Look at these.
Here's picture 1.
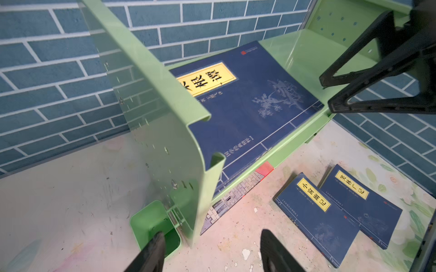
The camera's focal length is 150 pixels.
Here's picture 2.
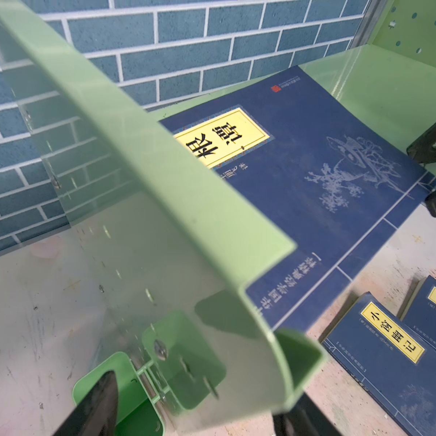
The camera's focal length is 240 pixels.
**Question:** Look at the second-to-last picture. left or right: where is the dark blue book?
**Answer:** right

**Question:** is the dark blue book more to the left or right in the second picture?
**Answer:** right

